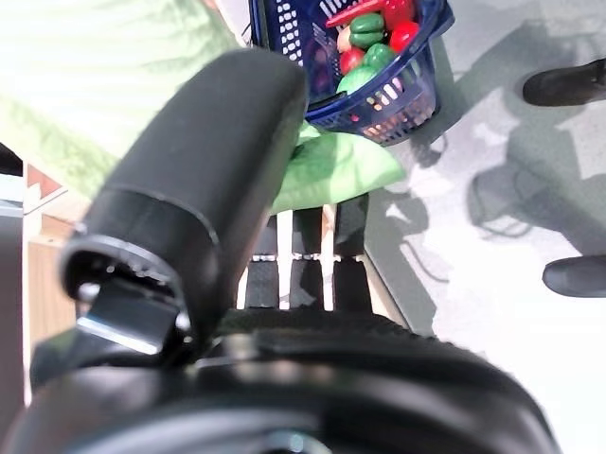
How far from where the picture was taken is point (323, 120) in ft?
1.604

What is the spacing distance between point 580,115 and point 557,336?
40.0 cm

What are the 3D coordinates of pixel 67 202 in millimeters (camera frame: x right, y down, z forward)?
(-292, -34, 400)

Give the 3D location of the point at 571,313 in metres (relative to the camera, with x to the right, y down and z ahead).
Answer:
(0.510, 0.150, 0.494)

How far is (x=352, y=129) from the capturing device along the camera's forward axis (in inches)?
22.02

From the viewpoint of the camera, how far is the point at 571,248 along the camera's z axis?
0.503 metres

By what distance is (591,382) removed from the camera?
0.468 meters

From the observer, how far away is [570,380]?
1.588 feet

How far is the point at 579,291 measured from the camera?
475 millimetres

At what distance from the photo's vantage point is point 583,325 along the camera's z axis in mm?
482

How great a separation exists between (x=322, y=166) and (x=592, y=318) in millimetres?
659

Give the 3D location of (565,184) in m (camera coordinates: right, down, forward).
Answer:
(0.521, -0.078, 0.517)

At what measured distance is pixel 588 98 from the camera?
0.493 metres

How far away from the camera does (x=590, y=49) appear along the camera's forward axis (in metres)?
0.508
